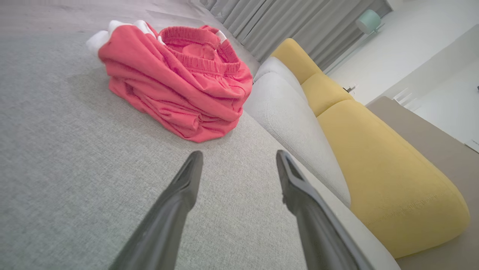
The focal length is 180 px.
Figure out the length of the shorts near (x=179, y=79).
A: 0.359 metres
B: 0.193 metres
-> B: 0.193 metres
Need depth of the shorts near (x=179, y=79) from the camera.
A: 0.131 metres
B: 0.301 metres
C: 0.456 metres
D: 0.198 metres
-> D: 0.198 metres
